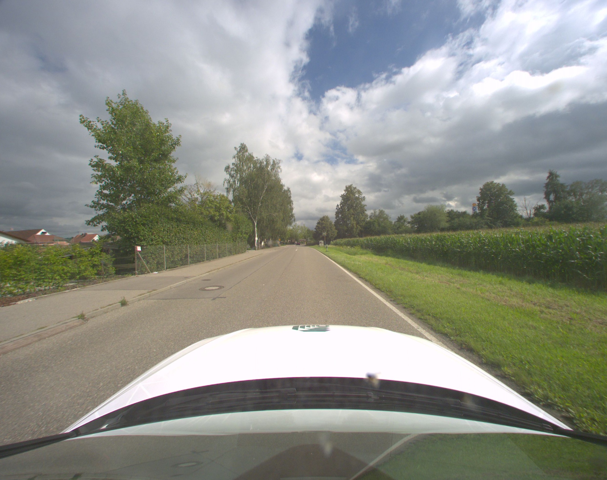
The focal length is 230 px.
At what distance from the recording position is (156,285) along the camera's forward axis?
292 inches

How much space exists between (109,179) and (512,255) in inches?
746

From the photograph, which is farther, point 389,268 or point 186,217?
point 186,217

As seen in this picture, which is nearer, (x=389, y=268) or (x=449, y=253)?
(x=389, y=268)

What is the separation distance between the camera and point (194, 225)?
1494 cm

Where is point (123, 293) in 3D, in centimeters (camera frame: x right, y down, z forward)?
(-511, 150, 631)

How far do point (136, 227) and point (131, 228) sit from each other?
18 cm

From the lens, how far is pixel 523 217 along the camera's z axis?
3062 inches

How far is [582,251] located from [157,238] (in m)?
16.5

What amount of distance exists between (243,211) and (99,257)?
93.6 ft

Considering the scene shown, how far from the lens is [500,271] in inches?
411

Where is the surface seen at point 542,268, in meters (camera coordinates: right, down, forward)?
(9.70, 1.20, 9.37)

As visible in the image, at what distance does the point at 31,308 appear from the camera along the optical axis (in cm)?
500

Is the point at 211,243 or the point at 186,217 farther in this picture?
the point at 211,243

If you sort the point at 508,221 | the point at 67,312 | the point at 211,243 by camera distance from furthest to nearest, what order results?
1. the point at 508,221
2. the point at 211,243
3. the point at 67,312

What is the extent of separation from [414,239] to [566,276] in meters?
11.0

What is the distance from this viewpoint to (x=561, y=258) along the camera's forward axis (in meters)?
7.89

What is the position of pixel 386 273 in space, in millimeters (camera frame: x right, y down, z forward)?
(3194, 1390, 9165)

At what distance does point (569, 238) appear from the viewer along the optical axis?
7.60 metres

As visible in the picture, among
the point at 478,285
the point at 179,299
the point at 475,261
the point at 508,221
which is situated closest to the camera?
the point at 179,299

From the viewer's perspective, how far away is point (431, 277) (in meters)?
8.86

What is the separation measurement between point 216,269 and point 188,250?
402 cm

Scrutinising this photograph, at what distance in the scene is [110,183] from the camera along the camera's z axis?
41.3 ft
